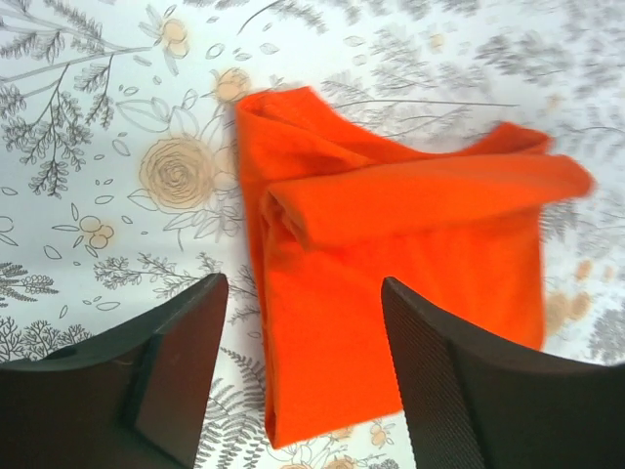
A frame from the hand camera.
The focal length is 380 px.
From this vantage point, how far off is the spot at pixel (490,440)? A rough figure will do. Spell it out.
sixty-four millimetres

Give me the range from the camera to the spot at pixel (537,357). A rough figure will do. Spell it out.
seventy-three millimetres

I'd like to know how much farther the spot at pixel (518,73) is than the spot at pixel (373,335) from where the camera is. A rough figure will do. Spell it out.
fifty-two millimetres

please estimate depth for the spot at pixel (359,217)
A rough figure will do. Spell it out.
one hundred eighty-three millimetres

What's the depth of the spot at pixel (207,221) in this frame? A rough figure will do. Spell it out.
two hundred eighteen millimetres

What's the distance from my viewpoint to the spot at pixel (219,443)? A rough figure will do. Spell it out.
two hundred forty-nine millimetres

